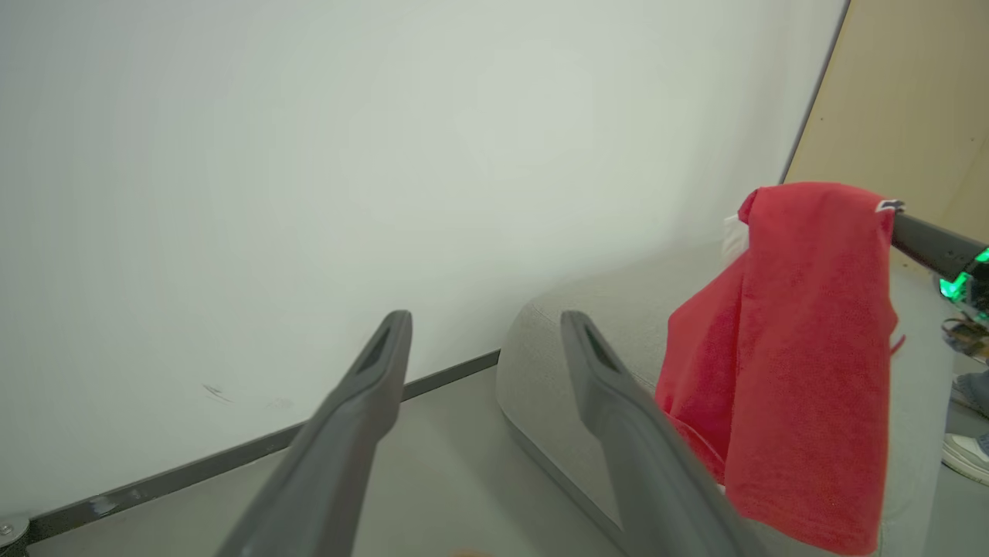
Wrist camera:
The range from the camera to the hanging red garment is 24.6 cm.
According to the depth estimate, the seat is 62.1 cm from the camera.
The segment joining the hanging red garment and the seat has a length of 40.4 cm.
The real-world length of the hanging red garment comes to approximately 24.6 cm.
